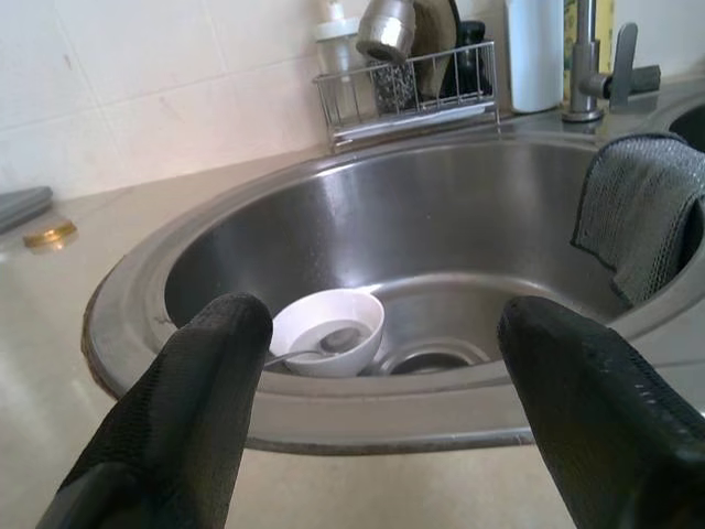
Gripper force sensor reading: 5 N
Operator: Of the point at (517, 266) and the point at (511, 310), which one is farther from the camera? Answer in a sentence.
Robot: Between the point at (511, 310) and the point at (517, 266), the one lying at greater depth is the point at (517, 266).
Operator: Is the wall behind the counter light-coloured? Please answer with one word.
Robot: Yes
Operator: please estimate depth for the point at (684, 187)
Measure in centimetres. Answer in a sentence.
Robot: From the viewpoint of this photo, the point at (684, 187) is 28.1 centimeters away.
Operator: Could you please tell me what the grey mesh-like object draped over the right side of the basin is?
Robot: It appears to be a grey mesh cleaning cloth.
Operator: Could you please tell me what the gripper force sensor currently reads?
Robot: It reads 5 N.
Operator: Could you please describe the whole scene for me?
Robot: The photo shows a round stainless steel sink set into a pale countertop, with a white bowl and a spoon inside it. A wire rack holding several items and a tap stand behind the basin, and a grey cloth hangs over its right side. Two dark gripper fingers reach in from the bottom of the view.
Operator: please estimate depth for the white bowl at (329, 332)
Measure in centimetres. Answer in a sentence.
Robot: The white bowl at (329, 332) lies at roughly 47.6 centimeters from the camera.
